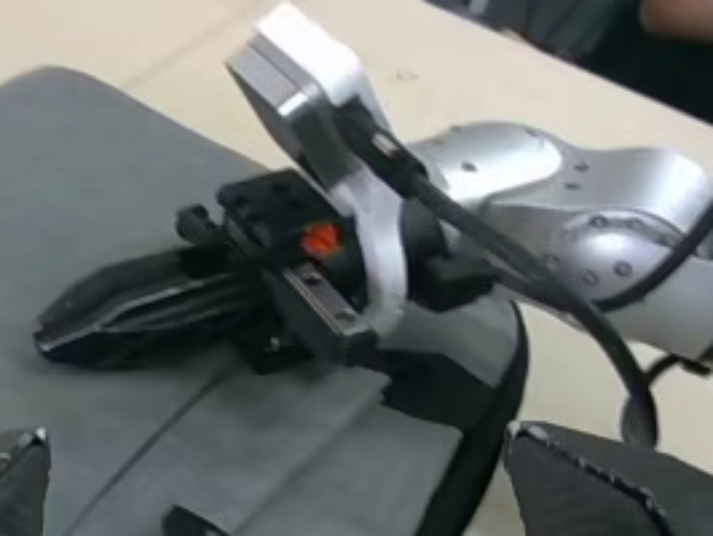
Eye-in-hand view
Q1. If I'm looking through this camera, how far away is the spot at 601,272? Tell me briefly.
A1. Its depth is about 365mm.

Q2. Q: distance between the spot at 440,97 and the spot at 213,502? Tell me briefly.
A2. Straight line: 470mm.

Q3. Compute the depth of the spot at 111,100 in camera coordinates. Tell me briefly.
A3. The depth is 535mm.

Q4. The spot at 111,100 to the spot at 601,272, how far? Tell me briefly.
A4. It's about 280mm.

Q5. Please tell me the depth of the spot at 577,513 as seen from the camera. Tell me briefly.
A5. Estimated at 89mm.

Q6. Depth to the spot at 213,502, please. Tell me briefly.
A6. Looks like 337mm.

